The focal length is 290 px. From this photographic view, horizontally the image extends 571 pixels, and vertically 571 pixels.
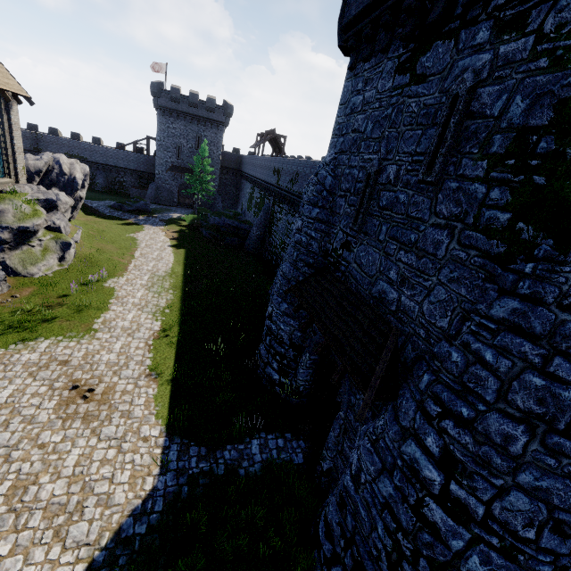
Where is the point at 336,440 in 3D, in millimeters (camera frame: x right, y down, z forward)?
(1596, 4816, 8883)

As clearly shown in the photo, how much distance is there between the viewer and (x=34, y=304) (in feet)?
48.1

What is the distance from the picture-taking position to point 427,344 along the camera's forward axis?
606cm

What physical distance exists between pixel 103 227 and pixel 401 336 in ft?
97.3

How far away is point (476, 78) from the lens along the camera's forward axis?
5.46m

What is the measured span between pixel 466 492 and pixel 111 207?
4219 cm

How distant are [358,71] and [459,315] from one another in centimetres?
898

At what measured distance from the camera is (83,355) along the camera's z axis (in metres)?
12.1

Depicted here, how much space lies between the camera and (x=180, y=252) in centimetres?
2708

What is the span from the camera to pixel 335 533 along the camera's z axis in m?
7.29

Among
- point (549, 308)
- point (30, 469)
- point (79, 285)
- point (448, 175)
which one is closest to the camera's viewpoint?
point (549, 308)

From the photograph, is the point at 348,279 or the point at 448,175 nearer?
the point at 448,175

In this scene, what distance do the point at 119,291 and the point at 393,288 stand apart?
1682cm

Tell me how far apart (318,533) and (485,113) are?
10689 millimetres

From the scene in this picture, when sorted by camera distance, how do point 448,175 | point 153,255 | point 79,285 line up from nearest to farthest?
point 448,175
point 79,285
point 153,255

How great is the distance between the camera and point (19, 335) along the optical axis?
12406 millimetres

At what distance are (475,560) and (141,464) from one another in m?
8.61

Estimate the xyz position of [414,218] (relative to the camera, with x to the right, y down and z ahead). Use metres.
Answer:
(3.04, -1.59, 6.73)

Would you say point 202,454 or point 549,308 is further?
point 202,454

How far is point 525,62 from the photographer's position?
469 cm

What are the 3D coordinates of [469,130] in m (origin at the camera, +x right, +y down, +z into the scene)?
(3.58, -3.01, 5.54)

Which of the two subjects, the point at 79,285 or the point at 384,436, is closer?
the point at 384,436

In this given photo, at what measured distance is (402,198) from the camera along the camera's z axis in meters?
7.15
